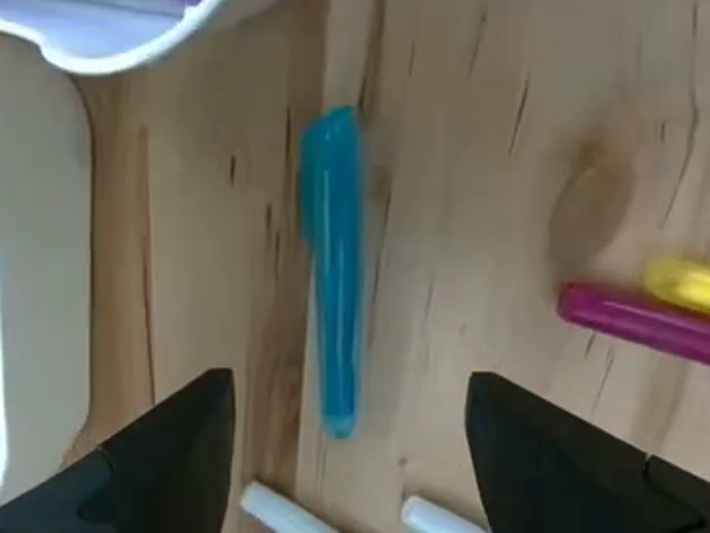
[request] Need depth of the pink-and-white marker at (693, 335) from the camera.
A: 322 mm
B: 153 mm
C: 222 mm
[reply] B
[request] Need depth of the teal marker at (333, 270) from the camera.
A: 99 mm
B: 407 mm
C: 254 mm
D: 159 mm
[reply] D
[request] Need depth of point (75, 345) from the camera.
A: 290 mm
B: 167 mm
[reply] B
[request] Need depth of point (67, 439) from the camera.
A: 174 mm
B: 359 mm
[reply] A
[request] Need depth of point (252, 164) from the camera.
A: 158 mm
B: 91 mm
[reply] A
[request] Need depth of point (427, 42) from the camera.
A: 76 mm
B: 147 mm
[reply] B
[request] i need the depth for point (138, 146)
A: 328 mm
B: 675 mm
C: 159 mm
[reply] C
